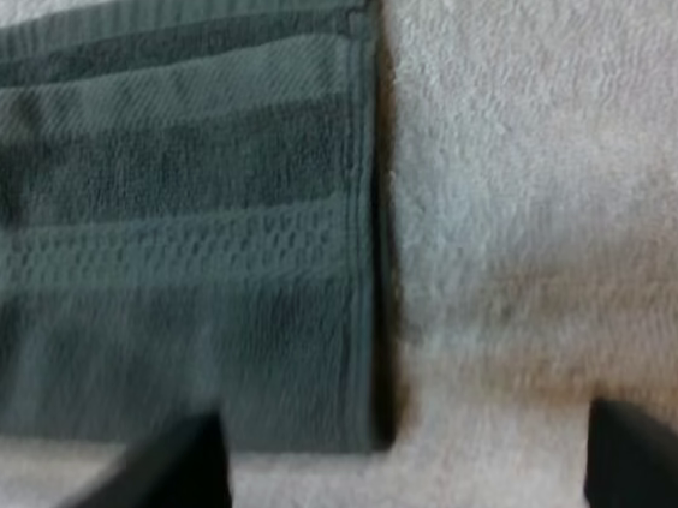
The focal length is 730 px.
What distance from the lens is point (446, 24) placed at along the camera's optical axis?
0.582 ft

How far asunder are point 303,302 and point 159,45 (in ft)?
0.277

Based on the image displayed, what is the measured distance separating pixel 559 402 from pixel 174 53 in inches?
5.47

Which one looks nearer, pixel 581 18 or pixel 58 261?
pixel 581 18

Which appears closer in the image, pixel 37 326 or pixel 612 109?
pixel 612 109

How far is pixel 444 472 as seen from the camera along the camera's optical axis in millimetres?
179

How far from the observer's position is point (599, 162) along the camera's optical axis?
0.536 ft

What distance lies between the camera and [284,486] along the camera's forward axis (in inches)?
7.74

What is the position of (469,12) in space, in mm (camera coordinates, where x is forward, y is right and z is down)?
(175, 31, -57)

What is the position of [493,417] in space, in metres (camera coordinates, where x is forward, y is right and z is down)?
(0.174, 0.037, 0.039)

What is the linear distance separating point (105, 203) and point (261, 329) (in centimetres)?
6.3

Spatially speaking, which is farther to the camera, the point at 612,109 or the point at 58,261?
the point at 58,261

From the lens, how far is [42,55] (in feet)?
0.746

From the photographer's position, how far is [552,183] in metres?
0.167

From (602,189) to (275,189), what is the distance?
0.083 meters

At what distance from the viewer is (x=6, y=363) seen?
0.762 ft

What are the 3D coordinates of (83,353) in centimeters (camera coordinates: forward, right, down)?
(22.1, -7.6, 3.0)

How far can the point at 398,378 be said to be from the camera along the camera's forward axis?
0.601ft

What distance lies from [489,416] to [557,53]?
0.086 metres

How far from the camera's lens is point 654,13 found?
15.9cm

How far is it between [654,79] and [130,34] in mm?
141
